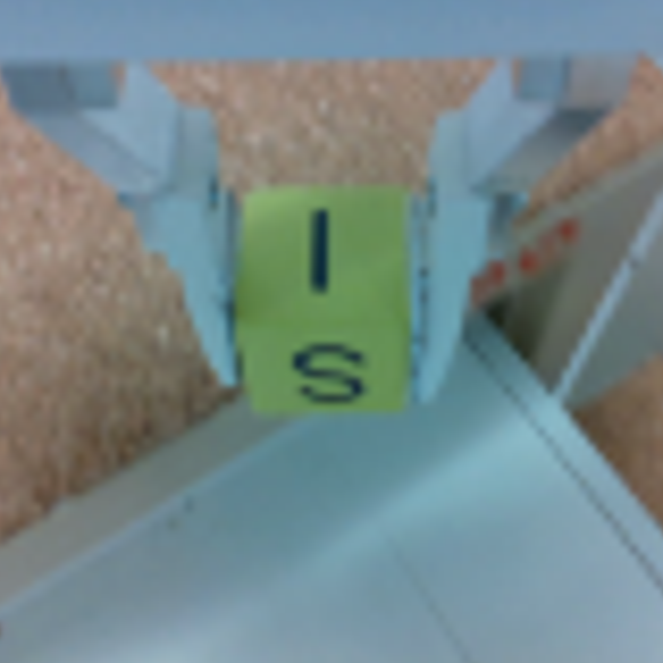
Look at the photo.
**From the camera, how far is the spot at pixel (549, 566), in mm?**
~315 mm.

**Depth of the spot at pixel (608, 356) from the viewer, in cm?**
~44.8 cm.

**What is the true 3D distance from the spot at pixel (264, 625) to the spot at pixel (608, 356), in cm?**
~23.1 cm.

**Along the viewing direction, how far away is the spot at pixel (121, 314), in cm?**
~25.4 cm.

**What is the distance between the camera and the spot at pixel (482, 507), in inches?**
~12.8 in.

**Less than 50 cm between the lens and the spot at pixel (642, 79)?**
Yes.

